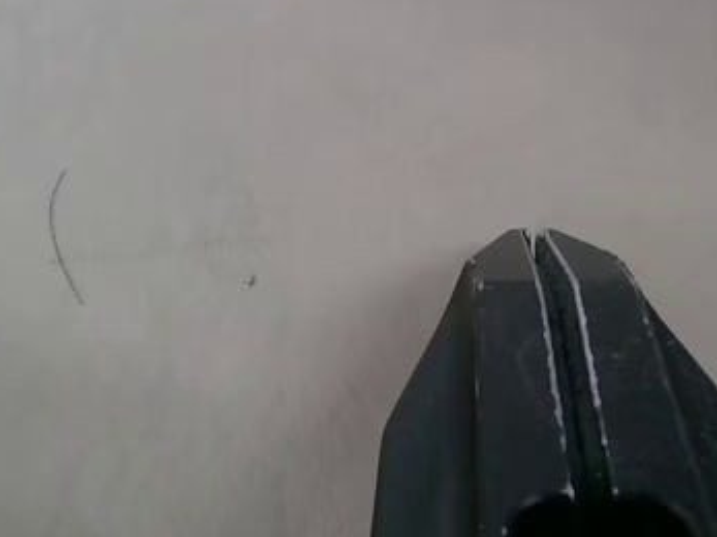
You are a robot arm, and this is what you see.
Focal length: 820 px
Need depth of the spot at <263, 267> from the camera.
Approximately 10.6 cm
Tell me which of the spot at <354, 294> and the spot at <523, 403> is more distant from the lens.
The spot at <354, 294>
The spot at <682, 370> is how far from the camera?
Approximately 6.6 cm
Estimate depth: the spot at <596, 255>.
Approximately 7.9 cm
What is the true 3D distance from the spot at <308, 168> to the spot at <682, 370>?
Approximately 6.3 cm
